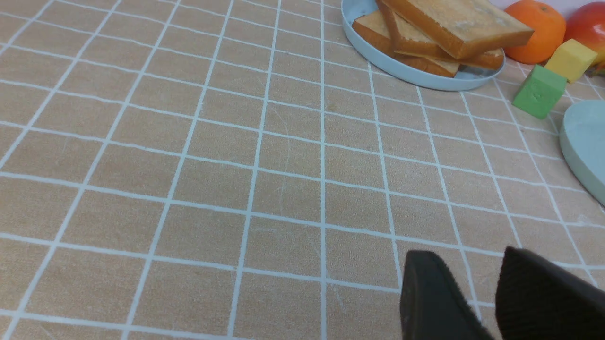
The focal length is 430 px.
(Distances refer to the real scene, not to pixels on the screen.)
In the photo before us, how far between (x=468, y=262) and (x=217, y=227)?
157mm

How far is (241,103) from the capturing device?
0.331 m

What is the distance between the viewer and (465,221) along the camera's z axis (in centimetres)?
29.4

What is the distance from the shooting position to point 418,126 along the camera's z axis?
0.362 metres

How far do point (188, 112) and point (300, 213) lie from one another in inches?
4.56

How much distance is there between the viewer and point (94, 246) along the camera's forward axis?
223 mm

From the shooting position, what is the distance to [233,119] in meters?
0.316

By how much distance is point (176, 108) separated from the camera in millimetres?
310

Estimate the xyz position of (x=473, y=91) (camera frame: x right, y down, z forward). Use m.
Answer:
(0.171, -0.085, 0.434)

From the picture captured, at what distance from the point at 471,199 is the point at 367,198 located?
81mm

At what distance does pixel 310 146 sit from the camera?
316 millimetres

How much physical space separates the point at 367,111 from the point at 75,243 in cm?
23.8

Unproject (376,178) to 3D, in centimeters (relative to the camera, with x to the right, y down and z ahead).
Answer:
(5.2, 0.2, 30.6)

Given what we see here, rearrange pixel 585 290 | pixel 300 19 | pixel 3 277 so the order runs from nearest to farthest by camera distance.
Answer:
pixel 585 290 < pixel 3 277 < pixel 300 19

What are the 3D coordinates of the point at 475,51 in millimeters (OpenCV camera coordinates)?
(160, -117, 402)

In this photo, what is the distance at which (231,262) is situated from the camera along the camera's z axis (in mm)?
235

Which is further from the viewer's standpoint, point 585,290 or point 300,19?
point 300,19

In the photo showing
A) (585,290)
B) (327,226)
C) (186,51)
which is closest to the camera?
(585,290)

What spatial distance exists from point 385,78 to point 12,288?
33.4 centimetres

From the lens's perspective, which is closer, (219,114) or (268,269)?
(268,269)

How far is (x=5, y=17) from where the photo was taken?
0.330m

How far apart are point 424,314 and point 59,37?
1.163 feet

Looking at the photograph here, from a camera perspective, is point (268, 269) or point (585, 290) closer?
point (585, 290)
